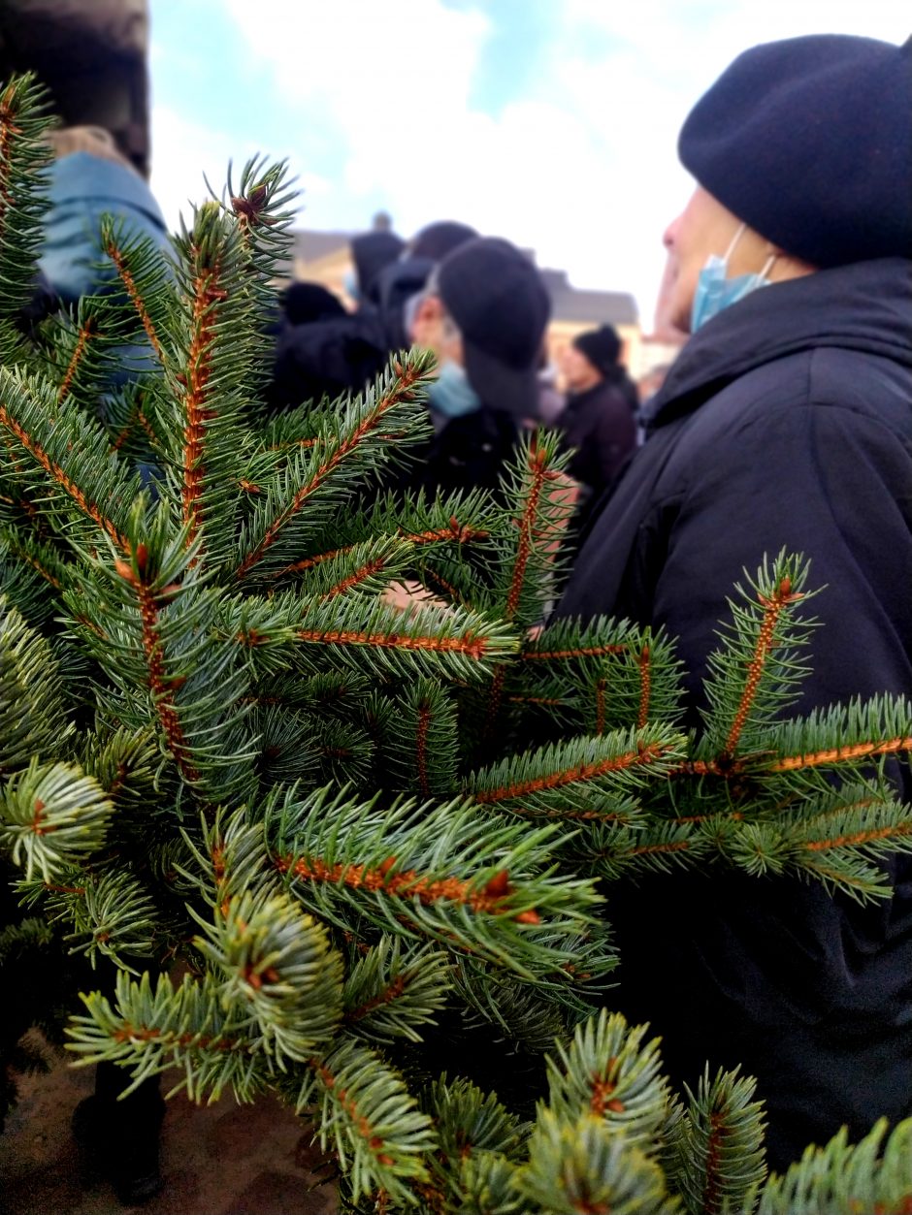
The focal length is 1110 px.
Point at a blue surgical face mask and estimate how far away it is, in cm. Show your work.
Position in the image: (723, 286)
Opposite edges: (691, 332), (772, 254)
Size in the image = √((772 − 691)² + (332 − 254)²) = 112 px
True size ≈ 10.2 cm
Depth = focal length × true size / size in the image = 1110 × 10.2 / 112 = 101.1 cm
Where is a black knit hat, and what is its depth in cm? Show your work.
Position in the image: (498, 320)
Opposite edges: (479, 237), (519, 417)
Size in the image = √((519 − 479)² + (417 − 237)²) = 184 px
True size ≈ 29.1 cm
Depth = focal length × true size / size in the image = 1110 × 29.1 / 184 = 175.5 cm
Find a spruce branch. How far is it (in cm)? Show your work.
Position in the image: (432, 877)
Opposite edges: (272, 830), (587, 922)
Size in the image = √((587 − 272)² + (922 − 830)²) = 328 px
True size ≈ 13.8 cm
Depth = focal length × true size / size in the image = 1110 × 13.8 / 328 = 46.7 cm
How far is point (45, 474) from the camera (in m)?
0.526
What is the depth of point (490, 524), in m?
0.612
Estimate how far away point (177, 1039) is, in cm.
45.3
